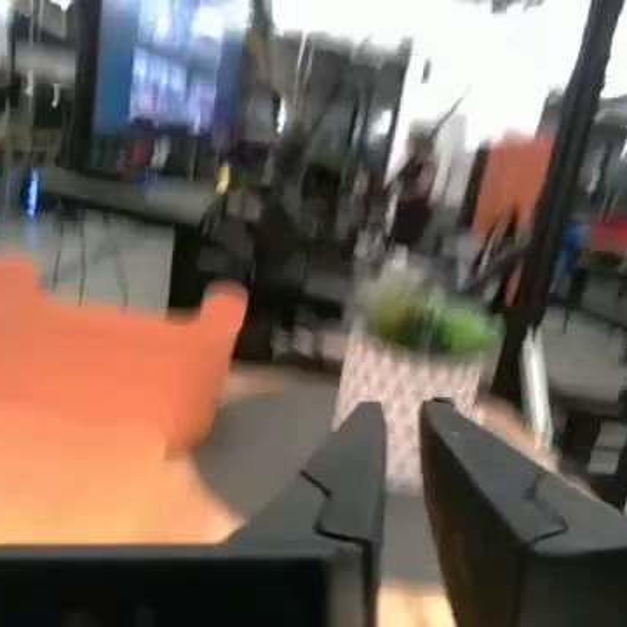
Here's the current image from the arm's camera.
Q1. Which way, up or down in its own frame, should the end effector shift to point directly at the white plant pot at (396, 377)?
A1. Down.

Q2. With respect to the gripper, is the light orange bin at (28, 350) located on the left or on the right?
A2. Left.

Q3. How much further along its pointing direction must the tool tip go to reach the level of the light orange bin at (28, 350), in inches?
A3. 12.4 in.

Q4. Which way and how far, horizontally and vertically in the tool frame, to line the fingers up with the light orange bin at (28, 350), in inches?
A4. Left 10.4 in, down 4.8 in.

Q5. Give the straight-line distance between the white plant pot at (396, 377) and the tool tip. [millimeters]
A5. 384 mm.

